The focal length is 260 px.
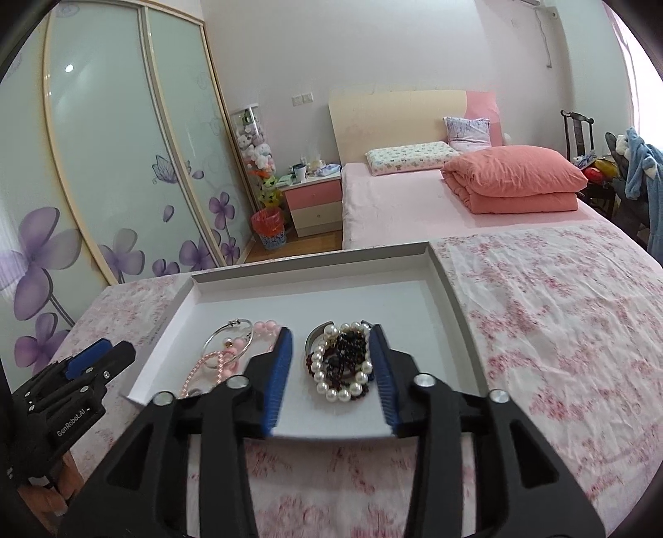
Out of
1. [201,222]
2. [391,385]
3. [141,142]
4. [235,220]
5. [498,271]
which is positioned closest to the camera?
[391,385]

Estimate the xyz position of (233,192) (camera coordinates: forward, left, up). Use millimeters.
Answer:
(1967, 820, 641)

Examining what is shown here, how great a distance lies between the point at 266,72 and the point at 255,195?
1.188m

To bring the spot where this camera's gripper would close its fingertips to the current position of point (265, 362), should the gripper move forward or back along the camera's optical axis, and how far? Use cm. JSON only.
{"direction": "back", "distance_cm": 3.9}

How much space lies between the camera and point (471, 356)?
0.527ft

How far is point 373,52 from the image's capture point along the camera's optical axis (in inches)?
59.64

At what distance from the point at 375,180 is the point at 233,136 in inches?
53.11

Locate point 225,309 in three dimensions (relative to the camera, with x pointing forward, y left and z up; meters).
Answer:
(0.308, 0.136, -0.053)

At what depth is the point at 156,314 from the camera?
0.337 metres

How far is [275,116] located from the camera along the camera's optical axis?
6.159 feet

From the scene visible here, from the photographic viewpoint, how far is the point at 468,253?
0.981ft

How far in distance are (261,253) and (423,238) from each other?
1473 millimetres

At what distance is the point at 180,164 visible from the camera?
4.199 ft

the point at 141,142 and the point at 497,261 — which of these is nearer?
the point at 497,261

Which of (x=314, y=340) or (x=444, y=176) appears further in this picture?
(x=444, y=176)

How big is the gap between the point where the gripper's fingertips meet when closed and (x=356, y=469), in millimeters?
101

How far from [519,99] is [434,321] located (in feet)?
8.894

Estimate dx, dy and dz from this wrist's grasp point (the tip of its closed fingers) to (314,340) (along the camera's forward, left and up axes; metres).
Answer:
(0.105, 0.017, -0.031)

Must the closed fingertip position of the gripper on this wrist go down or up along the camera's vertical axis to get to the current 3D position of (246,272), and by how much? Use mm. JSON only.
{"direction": "up", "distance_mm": 32}

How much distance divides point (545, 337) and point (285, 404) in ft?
0.790

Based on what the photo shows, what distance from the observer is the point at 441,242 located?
33.5cm

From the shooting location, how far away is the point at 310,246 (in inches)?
77.93

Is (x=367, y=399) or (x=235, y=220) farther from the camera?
(x=235, y=220)

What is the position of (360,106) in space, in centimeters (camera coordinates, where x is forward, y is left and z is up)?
(175.2, -23.6, 131.0)

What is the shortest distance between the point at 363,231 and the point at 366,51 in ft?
5.546

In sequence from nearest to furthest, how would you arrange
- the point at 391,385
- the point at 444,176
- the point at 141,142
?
the point at 391,385
the point at 141,142
the point at 444,176

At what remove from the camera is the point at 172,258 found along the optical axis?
4.040ft
